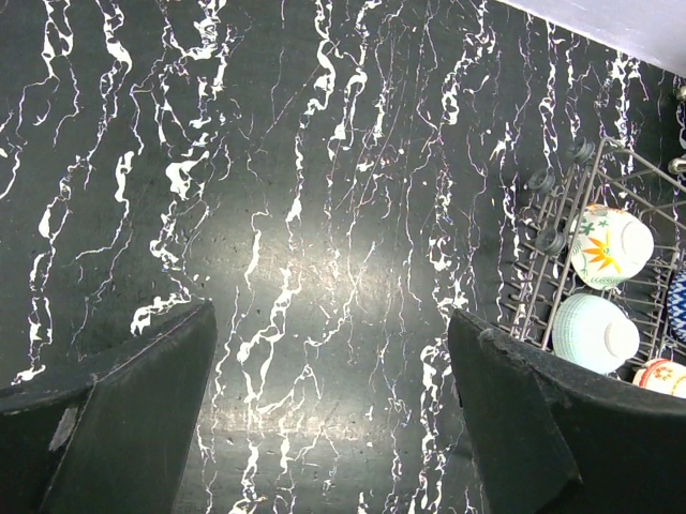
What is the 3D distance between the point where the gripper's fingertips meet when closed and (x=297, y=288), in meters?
0.315

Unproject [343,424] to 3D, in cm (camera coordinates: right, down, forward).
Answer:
(0.9, 18.3, 46.6)

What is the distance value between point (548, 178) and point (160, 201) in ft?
1.518

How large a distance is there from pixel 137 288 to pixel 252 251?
11.9 centimetres

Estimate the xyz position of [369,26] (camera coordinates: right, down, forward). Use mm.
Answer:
(42, -289, 515)

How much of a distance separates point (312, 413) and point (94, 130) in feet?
1.206

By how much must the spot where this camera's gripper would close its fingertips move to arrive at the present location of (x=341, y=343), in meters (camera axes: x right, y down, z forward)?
(0.009, 0.074, 0.323)

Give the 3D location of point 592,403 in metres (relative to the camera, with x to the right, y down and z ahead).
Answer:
(0.041, 0.023, 0.066)

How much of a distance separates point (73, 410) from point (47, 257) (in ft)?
1.299

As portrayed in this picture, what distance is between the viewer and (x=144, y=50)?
0.432 m

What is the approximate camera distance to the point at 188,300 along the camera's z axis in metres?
0.426

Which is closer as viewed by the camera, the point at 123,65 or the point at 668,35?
the point at 123,65

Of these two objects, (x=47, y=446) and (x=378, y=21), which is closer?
(x=47, y=446)

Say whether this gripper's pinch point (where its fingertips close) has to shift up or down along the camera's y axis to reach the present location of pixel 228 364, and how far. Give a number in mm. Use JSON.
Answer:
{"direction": "down", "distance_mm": 89}

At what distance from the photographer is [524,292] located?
552 mm

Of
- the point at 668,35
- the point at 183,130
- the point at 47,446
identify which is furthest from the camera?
the point at 668,35

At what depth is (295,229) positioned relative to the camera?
466mm

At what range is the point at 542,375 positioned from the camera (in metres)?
0.085

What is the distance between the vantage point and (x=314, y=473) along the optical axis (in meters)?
0.452

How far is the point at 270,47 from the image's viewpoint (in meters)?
0.474

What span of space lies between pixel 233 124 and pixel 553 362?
16.91 inches

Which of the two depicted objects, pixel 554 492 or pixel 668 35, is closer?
pixel 554 492

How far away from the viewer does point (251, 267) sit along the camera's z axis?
0.448 m

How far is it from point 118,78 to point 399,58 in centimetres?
32.5

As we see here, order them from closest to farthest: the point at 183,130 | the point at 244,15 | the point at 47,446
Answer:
1. the point at 47,446
2. the point at 183,130
3. the point at 244,15

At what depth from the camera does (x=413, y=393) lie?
1.621ft

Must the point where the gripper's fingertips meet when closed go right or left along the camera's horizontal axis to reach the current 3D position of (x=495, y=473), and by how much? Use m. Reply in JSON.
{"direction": "right", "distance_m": 0.042}
